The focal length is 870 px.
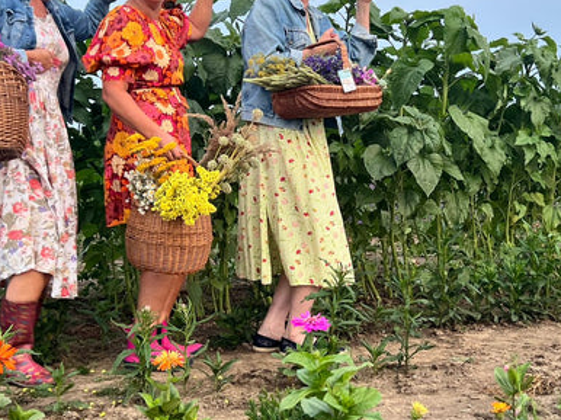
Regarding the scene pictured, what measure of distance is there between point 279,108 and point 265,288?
1063mm

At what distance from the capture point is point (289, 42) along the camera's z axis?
369 cm

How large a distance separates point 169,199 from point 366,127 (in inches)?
51.0

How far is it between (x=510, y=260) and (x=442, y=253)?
39 cm

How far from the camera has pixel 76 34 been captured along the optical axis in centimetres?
364

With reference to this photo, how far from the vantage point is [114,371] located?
3227 mm

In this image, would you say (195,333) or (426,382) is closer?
(426,382)

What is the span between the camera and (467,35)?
13.9ft

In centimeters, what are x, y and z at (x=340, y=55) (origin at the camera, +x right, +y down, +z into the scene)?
(25, -64, 355)

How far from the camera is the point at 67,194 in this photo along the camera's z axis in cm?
346

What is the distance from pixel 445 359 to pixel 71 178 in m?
1.75

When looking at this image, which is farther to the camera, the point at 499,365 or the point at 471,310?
the point at 471,310

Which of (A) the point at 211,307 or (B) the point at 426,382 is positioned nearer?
(B) the point at 426,382

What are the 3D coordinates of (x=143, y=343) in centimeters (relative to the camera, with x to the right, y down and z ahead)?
(-48, 47, 311)

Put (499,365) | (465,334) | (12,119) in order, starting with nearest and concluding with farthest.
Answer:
(12,119) < (499,365) < (465,334)

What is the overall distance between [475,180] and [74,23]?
2119 millimetres

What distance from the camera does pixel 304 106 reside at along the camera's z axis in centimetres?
344

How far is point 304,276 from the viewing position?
3.73 metres

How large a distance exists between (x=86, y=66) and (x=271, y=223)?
1021mm

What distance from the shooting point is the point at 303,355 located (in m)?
2.13

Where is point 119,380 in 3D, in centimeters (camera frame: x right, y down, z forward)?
(-63, 67, 350)

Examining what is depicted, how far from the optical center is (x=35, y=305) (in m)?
3.43

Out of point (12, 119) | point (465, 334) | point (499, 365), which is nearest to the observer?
point (12, 119)
